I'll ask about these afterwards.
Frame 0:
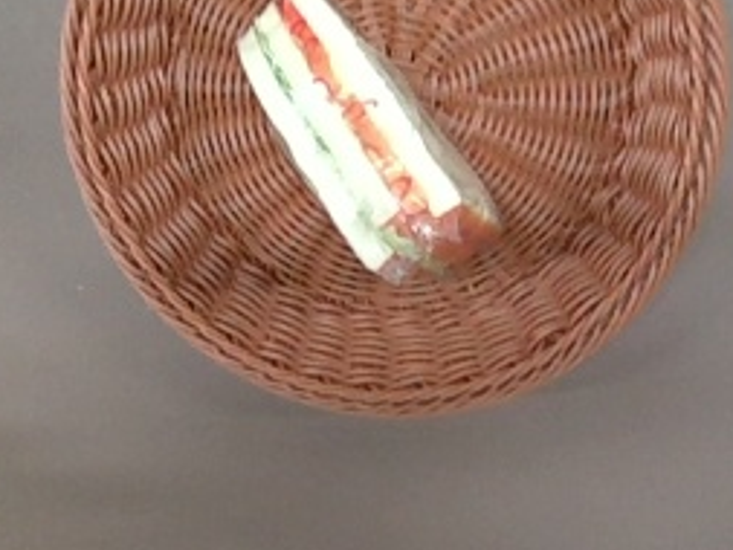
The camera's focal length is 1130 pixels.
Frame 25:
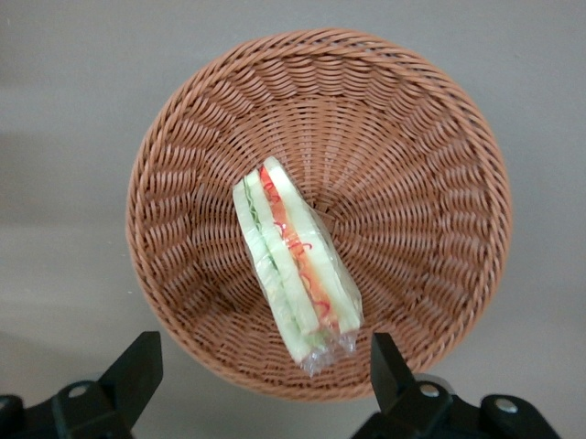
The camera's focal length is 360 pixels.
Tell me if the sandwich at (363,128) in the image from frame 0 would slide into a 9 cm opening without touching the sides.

yes

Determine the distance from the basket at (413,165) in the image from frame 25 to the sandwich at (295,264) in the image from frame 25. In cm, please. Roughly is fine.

14 cm

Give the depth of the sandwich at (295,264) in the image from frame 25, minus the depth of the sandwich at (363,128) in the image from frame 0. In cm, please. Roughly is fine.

-22 cm

